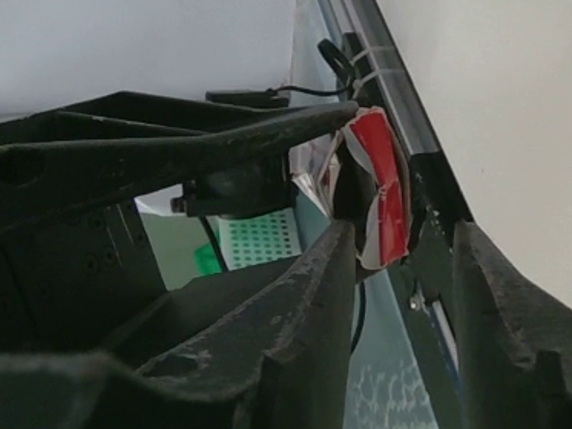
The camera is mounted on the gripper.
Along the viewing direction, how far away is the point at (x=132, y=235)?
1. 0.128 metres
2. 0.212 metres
2
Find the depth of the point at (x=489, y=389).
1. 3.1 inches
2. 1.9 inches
1
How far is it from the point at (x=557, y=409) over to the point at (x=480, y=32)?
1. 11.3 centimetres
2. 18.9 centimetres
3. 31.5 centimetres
3
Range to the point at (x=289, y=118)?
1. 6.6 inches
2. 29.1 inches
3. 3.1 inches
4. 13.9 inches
1
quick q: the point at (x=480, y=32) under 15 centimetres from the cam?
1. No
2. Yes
1
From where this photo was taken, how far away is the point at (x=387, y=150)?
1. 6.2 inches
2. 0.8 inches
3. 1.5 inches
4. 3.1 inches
1
